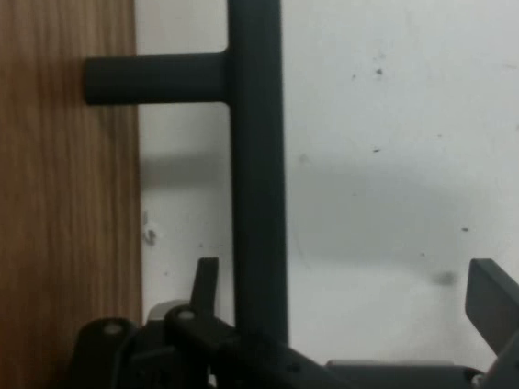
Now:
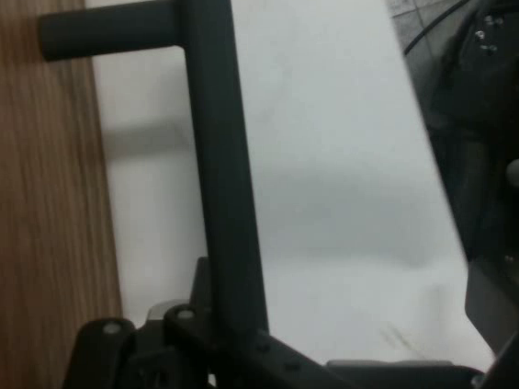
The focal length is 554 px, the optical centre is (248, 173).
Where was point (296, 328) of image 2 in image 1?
out of view
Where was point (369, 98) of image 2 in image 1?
out of view
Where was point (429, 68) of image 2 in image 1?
out of view
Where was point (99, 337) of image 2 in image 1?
on the gripper
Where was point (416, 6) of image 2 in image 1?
out of view
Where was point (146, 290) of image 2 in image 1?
out of view
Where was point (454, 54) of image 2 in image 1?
out of view
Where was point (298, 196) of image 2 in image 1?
out of view
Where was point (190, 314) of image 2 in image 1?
on the gripper
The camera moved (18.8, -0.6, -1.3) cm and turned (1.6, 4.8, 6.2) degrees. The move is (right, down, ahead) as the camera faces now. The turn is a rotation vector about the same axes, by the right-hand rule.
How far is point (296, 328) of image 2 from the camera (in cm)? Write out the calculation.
Same point in image 1: out of view, so can't triangulate
Estimated depth: about 22.7 cm
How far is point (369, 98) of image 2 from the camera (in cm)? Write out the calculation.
Same point in image 1: out of view, so can't triangulate
Estimated depth: about 22.5 cm
